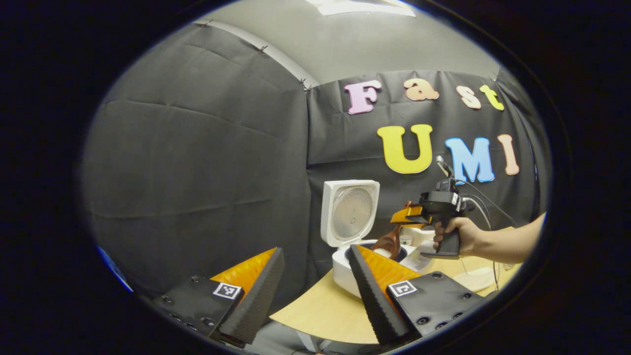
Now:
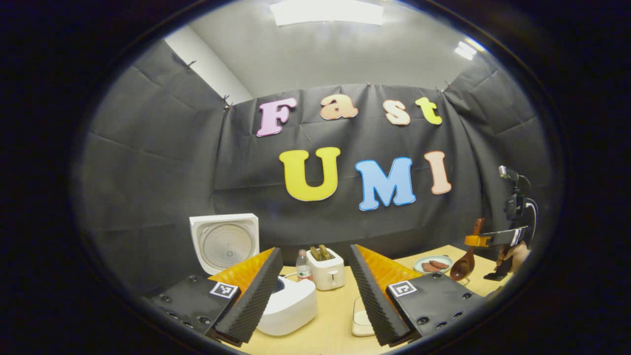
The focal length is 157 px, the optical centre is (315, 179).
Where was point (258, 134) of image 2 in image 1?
[350, 112]
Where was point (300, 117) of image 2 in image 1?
[389, 97]
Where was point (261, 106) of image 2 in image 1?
[346, 87]
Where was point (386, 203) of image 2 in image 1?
[472, 179]
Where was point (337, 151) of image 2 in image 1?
[429, 128]
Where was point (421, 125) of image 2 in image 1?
[489, 110]
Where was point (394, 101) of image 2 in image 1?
[464, 87]
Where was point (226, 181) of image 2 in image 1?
[322, 156]
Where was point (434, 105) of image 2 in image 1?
[494, 93]
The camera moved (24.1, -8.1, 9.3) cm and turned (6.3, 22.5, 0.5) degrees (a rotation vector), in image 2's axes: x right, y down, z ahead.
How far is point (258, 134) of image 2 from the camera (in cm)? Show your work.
In image 1: (350, 112)
Lens distortion: too large to triangulate
Depth ~ 106.1 cm
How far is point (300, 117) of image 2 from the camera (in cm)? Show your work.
In image 1: (389, 97)
Lens distortion: too large to triangulate
Depth ~ 104.9 cm
